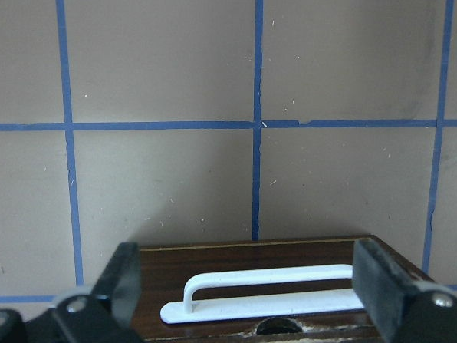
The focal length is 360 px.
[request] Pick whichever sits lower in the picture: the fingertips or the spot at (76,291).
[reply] The spot at (76,291).
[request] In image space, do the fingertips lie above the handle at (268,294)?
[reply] Yes.
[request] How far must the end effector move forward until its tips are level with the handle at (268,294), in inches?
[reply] 7.3 in.
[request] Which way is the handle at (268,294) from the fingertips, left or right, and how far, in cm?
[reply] Right 3.3 cm.
